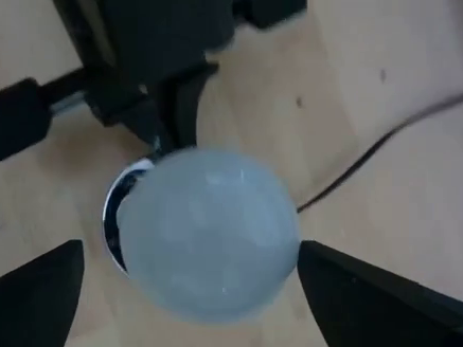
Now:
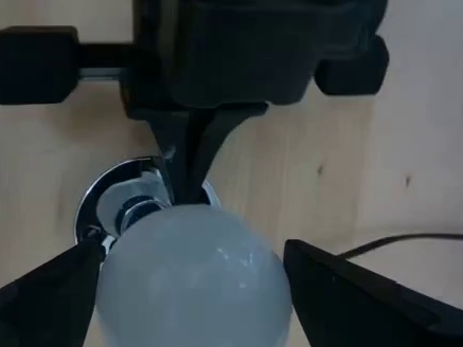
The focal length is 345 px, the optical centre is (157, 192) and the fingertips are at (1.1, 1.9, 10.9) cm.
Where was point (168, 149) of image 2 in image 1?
[154, 140]
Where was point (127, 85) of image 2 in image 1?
[94, 102]
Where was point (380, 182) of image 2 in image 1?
[358, 87]
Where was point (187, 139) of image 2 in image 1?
[163, 122]
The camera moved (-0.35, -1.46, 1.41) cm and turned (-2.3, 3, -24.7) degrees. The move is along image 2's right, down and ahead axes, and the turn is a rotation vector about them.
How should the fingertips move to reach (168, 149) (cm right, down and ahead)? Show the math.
Same point in image 1: (154, 140)
Lens distortion: small
Corrected for the turn = (154, 140) rotated by (2.3, -3, 24.7) degrees = (162, 126)
Shift in y = 126 - 149 = -23 px
Pixels from centre = 126 - 192 = -66 px
Depth = (focal length * move down - pixels from centre * move ahead) / shift = (345 * (-1.46) - (-66) * 1.41) / (-23) = (-503.7 - (-93.06)) / (-23) = -410.64 / (-23) = 17.9 cm
Right of the camera = (x - centre x) * depth / focal length = (168 - 157) * 17.9 / 345 = 0.6 cm
Down from the camera = (y - centre y) * depth / focal length = (149 - 192) * 17.9 / 345 = -2.2 cm
From the fingertips = (right, down, depth) - fingertips = (0.6, -2.2, 17.9) - (1.1, 1.9, 10.9) = (-0.5, -4.1, 7.0) cm
Would closing now pinch that exact spot? no
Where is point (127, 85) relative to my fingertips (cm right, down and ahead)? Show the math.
Same point in image 1: (94, 102)
Lens distortion: small
Corrected for the turn = (94, 102) rotated by (2.3, -3, 24.7) degrees = (122, 64)
Shift in y = 64 - 85 = -21 px
Pixels from centre = 64 - 192 = -128 px
Depth = (focal length * move down - pixels from centre * move ahead) / shift = (345 * (-1.46) - (-128) * 1.41) / (-21) = (-503.7 - (-180.48)) / (-21) = -323.22 / (-21) = 15.4 cm
Right of the camera = (x - centre x) * depth / focal length = (127 - 157) * 15.4 / 345 = -1.3 cm
Down from the camera = (y - centre y) * depth / focal length = (85 - 192) * 15.4 / 345 = -4.8 cm
From the fingertips = (right, down, depth) - fingertips = (-1.3, -4.8, 15.4) - (1.1, 1.9, 10.9) = (-2.4, -6.7, 4.5) cm
Would closing now pinch that exact spot? no
